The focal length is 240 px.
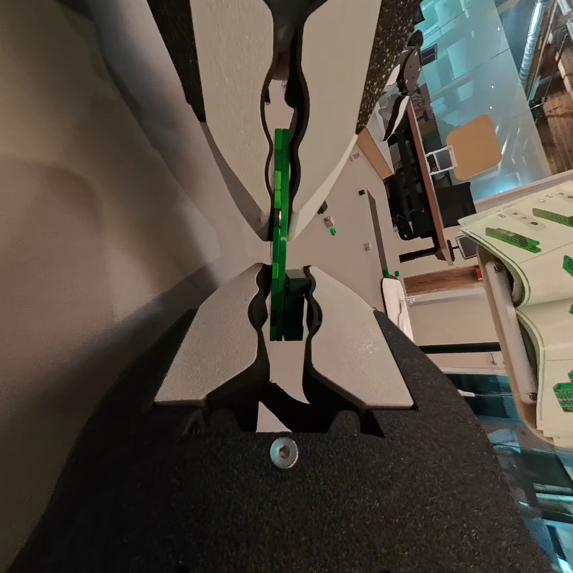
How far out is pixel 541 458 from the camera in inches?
112.01

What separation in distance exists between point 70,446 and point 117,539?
67 millimetres

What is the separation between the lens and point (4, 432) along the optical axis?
0.073 metres

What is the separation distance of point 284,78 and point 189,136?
0.066 metres

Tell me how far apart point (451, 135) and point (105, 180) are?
2.127m

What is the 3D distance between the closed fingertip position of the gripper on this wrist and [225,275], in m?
0.040

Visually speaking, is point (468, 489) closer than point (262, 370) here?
Yes

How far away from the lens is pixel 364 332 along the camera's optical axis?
0.084 m

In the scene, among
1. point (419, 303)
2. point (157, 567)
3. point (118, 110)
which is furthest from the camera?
point (419, 303)

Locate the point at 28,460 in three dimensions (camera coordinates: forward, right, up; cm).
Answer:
(7.5, -8.1, -5.4)

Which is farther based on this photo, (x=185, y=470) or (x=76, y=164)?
(x=76, y=164)

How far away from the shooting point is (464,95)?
342.7 centimetres

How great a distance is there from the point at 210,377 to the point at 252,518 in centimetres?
3.4

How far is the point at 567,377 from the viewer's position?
1.061 feet

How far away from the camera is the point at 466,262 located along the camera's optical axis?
9.260ft

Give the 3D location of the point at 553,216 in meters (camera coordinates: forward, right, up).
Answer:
(0.356, 0.395, 0.104)

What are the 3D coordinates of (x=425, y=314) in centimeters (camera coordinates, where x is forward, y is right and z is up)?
(350.7, 202.7, -40.3)

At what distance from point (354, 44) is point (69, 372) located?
15.6 centimetres

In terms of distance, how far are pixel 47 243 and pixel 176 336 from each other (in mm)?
61

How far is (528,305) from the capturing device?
35.5 cm

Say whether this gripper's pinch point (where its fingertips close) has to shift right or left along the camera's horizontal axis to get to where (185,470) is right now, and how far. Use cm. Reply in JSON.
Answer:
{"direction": "left", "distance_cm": 2.0}

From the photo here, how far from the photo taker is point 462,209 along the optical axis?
90.12 inches

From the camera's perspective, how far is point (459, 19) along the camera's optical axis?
3.528 m

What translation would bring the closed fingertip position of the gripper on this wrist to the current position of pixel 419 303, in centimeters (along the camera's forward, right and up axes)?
(338.9, 195.3, -25.3)

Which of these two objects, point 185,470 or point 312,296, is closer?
point 185,470

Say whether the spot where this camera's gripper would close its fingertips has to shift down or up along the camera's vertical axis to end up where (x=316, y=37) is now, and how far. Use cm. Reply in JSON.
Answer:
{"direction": "up", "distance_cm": 7.6}

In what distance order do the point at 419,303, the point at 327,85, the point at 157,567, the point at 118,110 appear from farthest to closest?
the point at 419,303 > the point at 118,110 > the point at 327,85 > the point at 157,567
